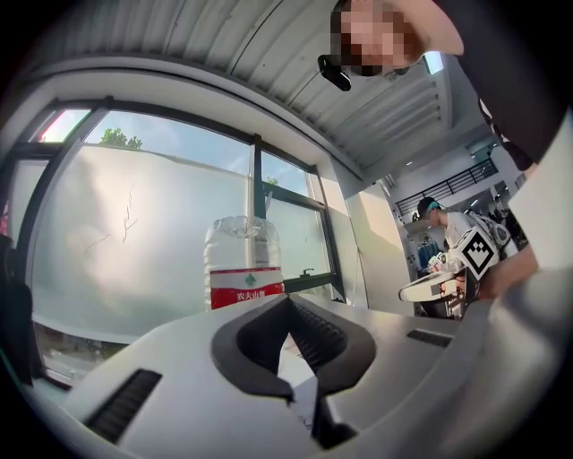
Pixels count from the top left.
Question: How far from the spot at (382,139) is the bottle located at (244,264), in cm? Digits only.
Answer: 263.7

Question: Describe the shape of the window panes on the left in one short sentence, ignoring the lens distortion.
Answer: The window panes are rectangular.

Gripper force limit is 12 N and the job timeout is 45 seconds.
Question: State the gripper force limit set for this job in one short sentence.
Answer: The gripper force limit is 12 N.

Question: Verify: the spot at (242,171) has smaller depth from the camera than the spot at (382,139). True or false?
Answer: True.

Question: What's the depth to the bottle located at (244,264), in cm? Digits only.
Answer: 31.0

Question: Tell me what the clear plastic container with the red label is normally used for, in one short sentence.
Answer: It is normally used for holding drinking water.

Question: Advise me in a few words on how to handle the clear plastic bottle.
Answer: Grip gently, keep it upright.

